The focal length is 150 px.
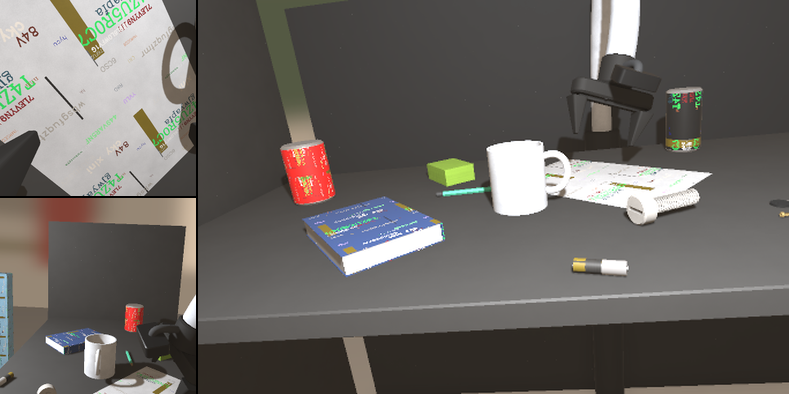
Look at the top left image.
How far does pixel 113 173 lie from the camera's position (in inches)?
7.12

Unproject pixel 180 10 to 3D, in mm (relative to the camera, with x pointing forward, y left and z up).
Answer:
(163, -93, 99)

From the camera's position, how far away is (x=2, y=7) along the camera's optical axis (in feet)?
0.402

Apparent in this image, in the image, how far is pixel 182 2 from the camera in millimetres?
162

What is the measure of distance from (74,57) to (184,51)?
0.433ft

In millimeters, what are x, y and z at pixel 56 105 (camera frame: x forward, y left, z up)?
(148, 39, -7)

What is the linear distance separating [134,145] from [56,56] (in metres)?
0.133

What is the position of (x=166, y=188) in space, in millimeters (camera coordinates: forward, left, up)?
(211, -98, -131)

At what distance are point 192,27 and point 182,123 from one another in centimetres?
12.2

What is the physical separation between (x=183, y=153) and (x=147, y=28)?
6.93 inches

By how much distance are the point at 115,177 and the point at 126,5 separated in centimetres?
19.3

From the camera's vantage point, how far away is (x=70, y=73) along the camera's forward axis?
0.145 meters

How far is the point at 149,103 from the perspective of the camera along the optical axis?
17.6cm

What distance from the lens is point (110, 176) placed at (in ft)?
0.592

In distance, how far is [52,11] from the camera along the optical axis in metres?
0.132

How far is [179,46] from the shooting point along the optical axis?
17.2 cm

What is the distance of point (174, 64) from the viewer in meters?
0.175
